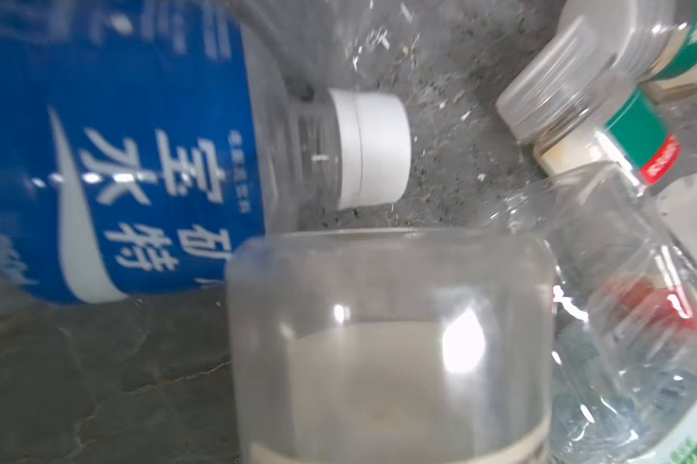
Q1. Scanning the image from right to left, is the white cap at <374, 128> passed before the blue-labelled bottle at <129, 145>?
A1. yes

Q2. To slide the blue-labelled bottle at <129, 145> toward the white cap at <374, 128>, which way should I push it, right or left, from the camera's view?
A2. right

